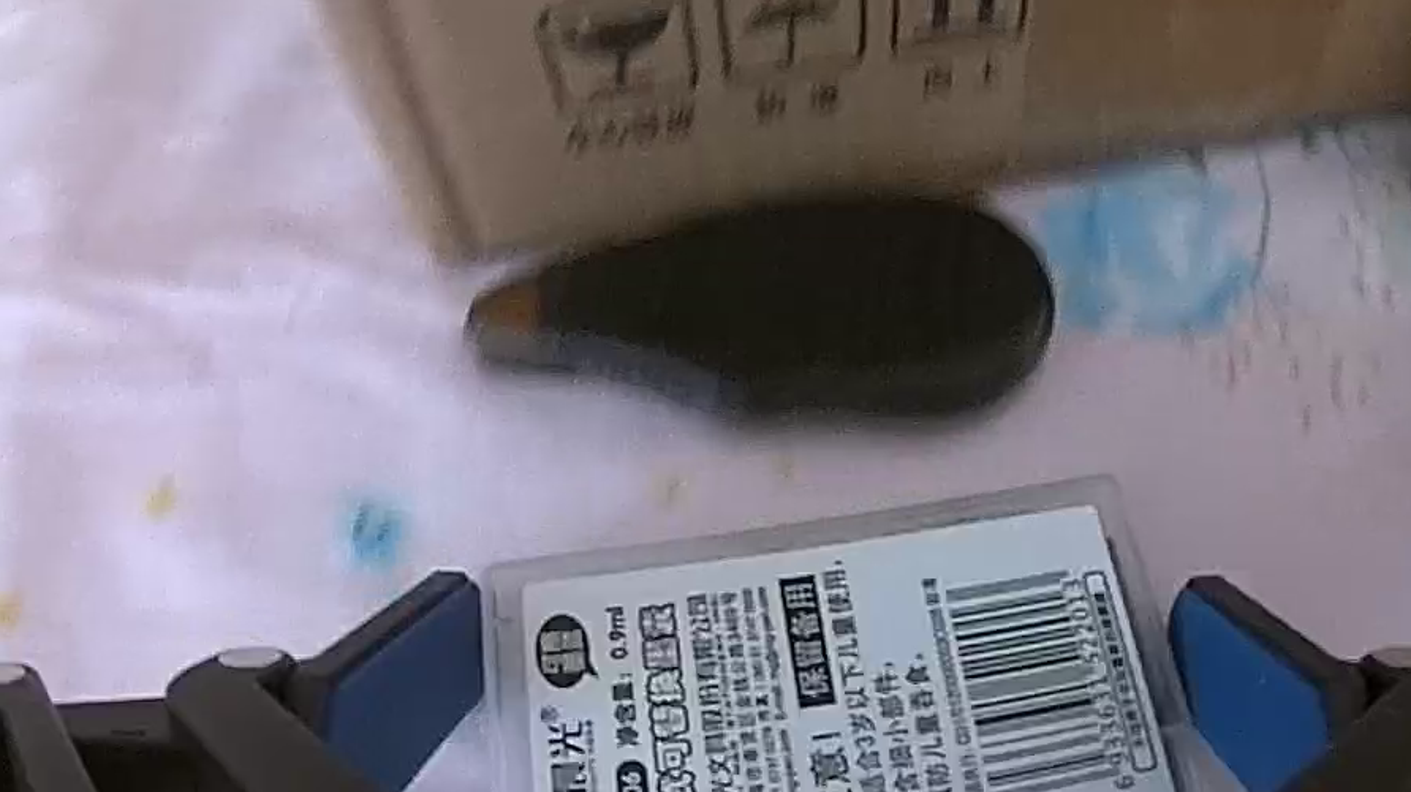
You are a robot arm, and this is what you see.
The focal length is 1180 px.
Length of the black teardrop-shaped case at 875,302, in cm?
It measures roughly 9 cm.

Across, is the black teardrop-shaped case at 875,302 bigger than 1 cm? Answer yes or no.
yes

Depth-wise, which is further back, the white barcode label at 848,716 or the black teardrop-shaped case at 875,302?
The black teardrop-shaped case is more distant.

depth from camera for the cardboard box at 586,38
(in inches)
Somewhere near 6 in.

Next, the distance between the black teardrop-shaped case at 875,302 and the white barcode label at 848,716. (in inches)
Close to 2 in.

